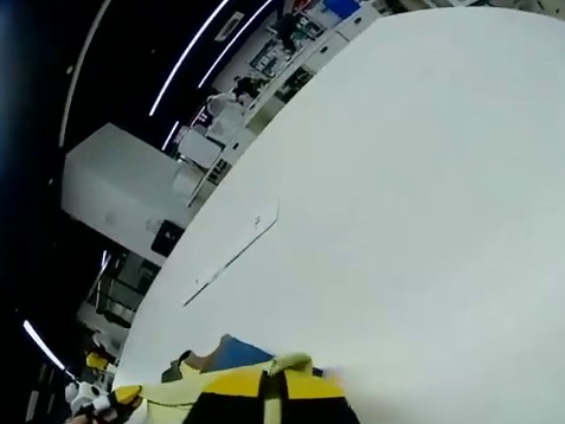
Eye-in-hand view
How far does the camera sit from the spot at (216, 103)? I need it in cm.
389.5 cm.

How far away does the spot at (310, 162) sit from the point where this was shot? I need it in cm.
32.4 cm.

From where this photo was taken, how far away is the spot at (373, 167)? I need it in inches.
Close to 7.9 in.

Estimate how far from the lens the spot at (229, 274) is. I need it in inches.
13.2 in.

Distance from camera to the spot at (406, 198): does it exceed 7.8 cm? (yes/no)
yes

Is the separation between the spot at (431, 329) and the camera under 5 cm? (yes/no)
no

